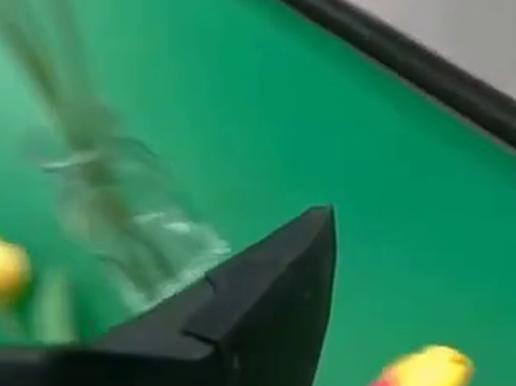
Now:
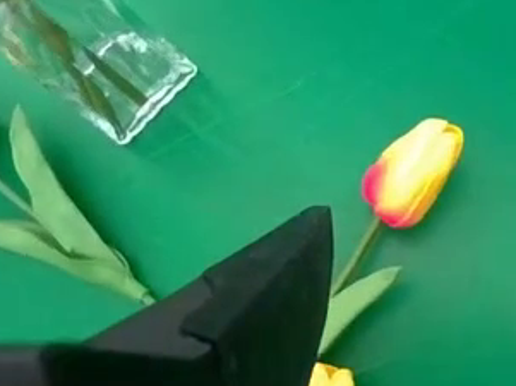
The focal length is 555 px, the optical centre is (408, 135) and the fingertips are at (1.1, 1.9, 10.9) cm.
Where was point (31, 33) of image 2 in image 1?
[104, 215]
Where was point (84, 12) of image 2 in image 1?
[152, 200]
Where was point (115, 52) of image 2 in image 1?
[164, 232]
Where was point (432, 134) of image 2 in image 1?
[440, 364]
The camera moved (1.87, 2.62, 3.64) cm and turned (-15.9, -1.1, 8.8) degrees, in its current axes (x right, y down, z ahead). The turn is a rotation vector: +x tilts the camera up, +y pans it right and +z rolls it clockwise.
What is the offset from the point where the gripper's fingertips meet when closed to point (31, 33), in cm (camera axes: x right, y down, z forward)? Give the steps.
In image 1: (104, 215)
Lens distortion: small
Without the rotation = (104, 215) rotated by (15.9, 1.1, -8.8) degrees = (125, 105)
Parallax in x = 125 − 31 = 94 px
Pixels from centre = 125 − 408 = -283 px
Depth = (focal length × move right − pixels from centre × move ahead) ÷ parallax = (555 × 1.87 − (-283) × 3.64) ÷ 94 = (1037.85 − (-1030.12)) ÷ 94 = 2067.97 ÷ 94 = 22.0 cm
Right of the camera ≈ -15.1 cm
Down from the camera ≈ -4.1 cm
Offset = (right, down, depth) − fingertips = (-15.1, -4.1, 22.0) − (1.1, 1.9, 10.9) = (-16.2, -6.0, 11.1) cm
Between the fingers? no
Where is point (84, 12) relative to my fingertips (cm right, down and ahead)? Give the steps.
In image 1: (152, 200)
Lens distortion: small
Without the rotation = (152, 200) rotated by (15.9, 1.1, -8.8) degrees = (167, 83)
Parallax in x = 167 − 84 = 83 px
Pixels from centre = 167 − 408 = -241 px
Depth = (focal length × move right − pixels from centre × move ahead) ÷ parallax = (555 × 1.87 − (-241) × 3.64) ÷ 83 = (1037.85 − (-877.24)) ÷ 83 = 1915.09 ÷ 83 = 23.1 cm
Right of the camera = (x − centre x) × depth ÷ focal length = (84 − 408) × 23.1 ÷ 555 = -13.5 cm
Down from the camera = (y − centre y) × depth ÷ focal length = (12 − 135) × 23.1 ÷ 555 = -5.1 cm
Offset = (right, down, depth) − fingertips = (-13.5, -5.1, 23.1) − (1.1, 1.9, 10.9) = (-14.6, -7.0, 12.2) cm
Between the fingers? no
